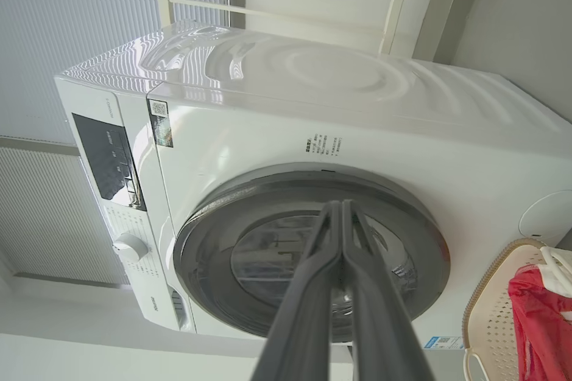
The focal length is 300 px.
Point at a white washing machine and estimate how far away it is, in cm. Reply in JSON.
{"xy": [242, 126], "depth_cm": 39.6}
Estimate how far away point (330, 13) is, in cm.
114.4
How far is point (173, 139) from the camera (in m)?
0.407
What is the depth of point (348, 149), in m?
0.414
